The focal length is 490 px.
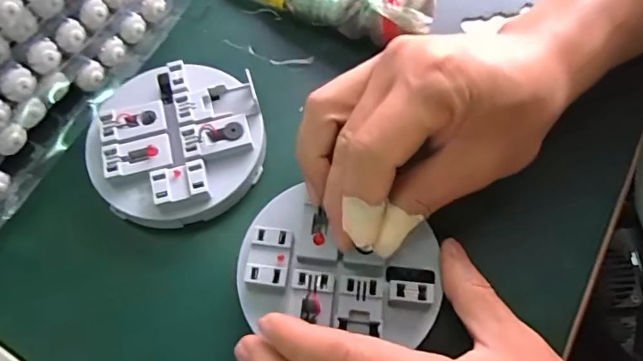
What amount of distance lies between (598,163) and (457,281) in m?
0.127

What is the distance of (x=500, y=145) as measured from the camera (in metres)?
0.229

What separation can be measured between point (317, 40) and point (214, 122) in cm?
9.9

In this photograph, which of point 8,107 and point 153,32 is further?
point 153,32

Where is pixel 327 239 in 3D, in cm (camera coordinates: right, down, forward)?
(0.3, 3.0, 25.1)

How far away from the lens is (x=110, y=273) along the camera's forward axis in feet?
0.975

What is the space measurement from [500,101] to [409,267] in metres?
0.094

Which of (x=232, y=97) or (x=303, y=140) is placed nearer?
(x=303, y=140)

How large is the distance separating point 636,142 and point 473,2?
13.8 cm

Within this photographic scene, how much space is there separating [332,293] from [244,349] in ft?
0.162

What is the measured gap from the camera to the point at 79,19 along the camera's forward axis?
301 millimetres

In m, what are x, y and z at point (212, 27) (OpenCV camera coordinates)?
(-0.076, -0.106, 0.337)

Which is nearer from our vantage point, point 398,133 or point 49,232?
point 398,133

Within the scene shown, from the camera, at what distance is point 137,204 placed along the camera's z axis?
266 millimetres

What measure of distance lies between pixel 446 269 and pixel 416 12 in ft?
0.494

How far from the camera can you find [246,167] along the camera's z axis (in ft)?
0.907

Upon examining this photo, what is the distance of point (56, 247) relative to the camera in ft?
0.965

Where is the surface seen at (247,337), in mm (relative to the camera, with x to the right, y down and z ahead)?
(-36, 76, 235)

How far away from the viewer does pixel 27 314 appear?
282 mm

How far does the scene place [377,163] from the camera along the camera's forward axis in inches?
7.95

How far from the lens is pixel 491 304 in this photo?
0.751 feet

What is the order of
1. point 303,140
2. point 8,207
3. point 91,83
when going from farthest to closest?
point 91,83 > point 8,207 > point 303,140

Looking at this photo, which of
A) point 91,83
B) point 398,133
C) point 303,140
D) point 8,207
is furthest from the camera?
point 91,83
